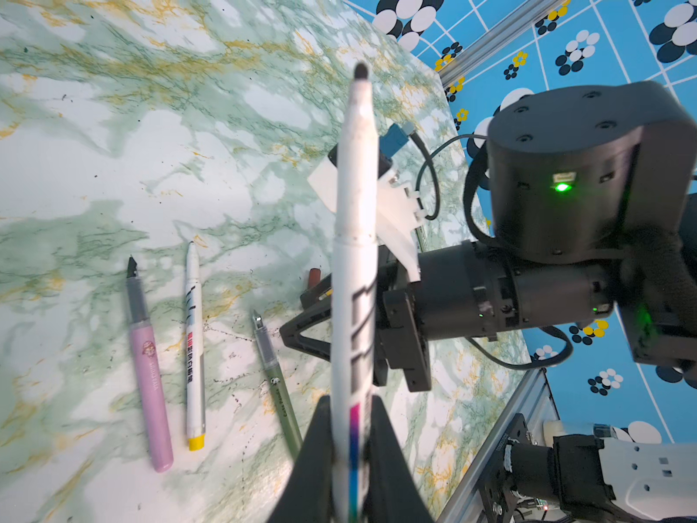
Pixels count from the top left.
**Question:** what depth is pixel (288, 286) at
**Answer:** The camera is 27.6 centimetres from pixel (288, 286).

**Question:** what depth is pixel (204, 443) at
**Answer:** The camera is 19.6 centimetres from pixel (204, 443).

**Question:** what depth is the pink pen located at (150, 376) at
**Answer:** The camera is 18.3 centimetres from the pink pen located at (150, 376).

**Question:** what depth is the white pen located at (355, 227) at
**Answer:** The camera is 5.9 centimetres from the white pen located at (355, 227).

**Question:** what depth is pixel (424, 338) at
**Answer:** The camera is 19.1 centimetres from pixel (424, 338).

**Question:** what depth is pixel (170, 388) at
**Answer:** The camera is 19.6 centimetres from pixel (170, 388).

